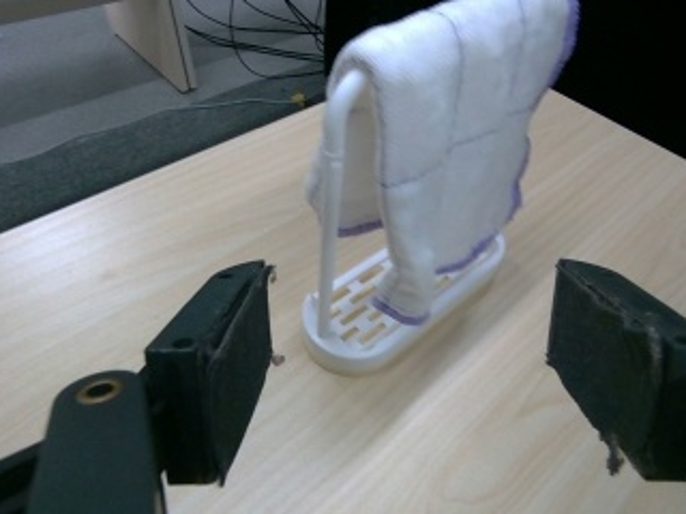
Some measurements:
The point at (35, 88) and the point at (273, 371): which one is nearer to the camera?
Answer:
the point at (273, 371)
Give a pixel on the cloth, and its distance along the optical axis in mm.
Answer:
(446, 118), 178 mm
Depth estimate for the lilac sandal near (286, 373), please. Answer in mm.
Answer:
can't see any lilac sandal
